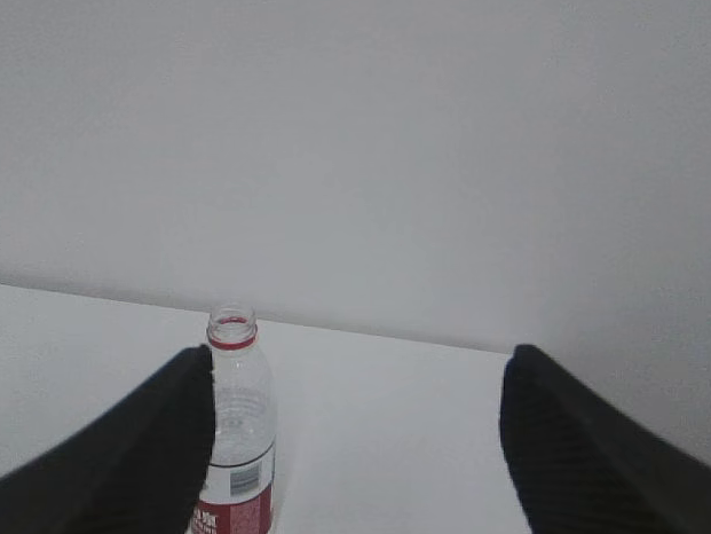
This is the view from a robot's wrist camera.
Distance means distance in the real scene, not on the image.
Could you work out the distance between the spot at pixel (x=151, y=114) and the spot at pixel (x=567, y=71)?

429 mm

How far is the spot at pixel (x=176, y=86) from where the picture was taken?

590 mm

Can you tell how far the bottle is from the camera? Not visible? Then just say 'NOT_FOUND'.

364 mm

